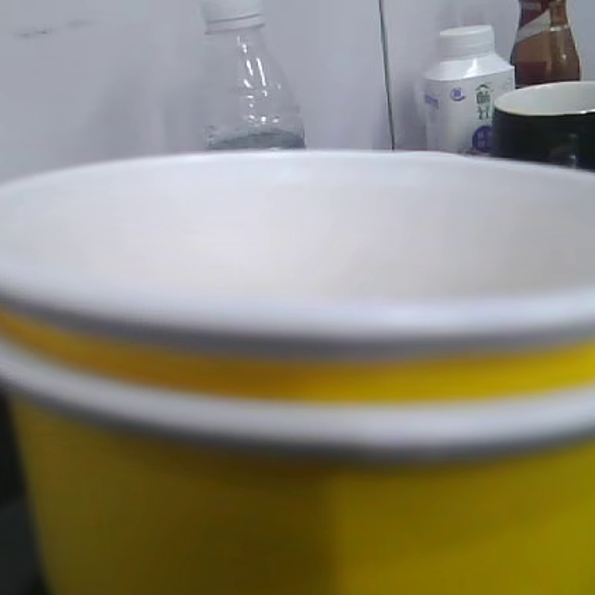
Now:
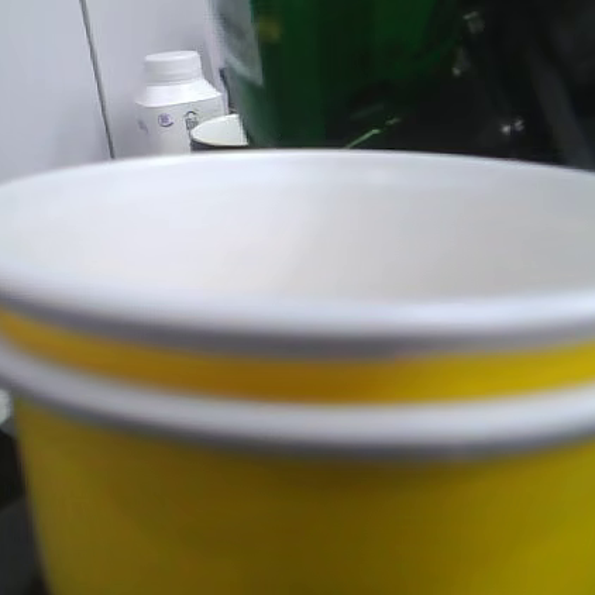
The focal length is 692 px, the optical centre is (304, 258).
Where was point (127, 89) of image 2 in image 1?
[415, 65]
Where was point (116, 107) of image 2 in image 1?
[399, 84]
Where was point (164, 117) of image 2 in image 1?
[456, 91]
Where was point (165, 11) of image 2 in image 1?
out of view
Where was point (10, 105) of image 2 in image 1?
[313, 81]
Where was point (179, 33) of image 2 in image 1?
[461, 9]
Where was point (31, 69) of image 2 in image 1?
[332, 48]
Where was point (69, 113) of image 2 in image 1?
[359, 89]
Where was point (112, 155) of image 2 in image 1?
[389, 130]
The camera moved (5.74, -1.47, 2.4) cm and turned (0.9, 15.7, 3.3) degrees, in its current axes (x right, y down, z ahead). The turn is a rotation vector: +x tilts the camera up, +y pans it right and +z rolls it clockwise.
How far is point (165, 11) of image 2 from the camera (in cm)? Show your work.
Same point in image 1: out of view, so can't triangulate
Estimated depth ≈ 54.4 cm
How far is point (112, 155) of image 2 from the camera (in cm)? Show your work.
Same point in image 1: (389, 130)
Lens distortion: small
Without the rotation = (389, 130) rotated by (-0.9, -15.7, -3.3) degrees = (191, 141)
Parallax in x = 191 - 112 = 79 px
Pixels from centre = 191 - 304 = -113 px
Depth = (focal length · move right - pixels from centre · move ahead) / parallax = (692 · 5.74 - (-113) · 2.4) / 79 = (3972.08 - (-271.2)) / 79 = 4243.28 / 79 = 53.7 cm
